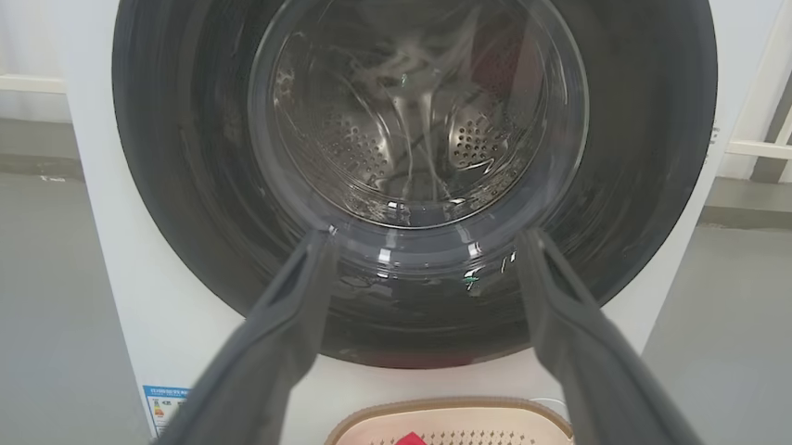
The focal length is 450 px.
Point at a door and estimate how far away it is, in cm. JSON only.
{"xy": [183, 121], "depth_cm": 36.8}
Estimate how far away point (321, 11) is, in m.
0.376
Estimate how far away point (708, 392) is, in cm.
80.2
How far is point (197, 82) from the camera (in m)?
0.359
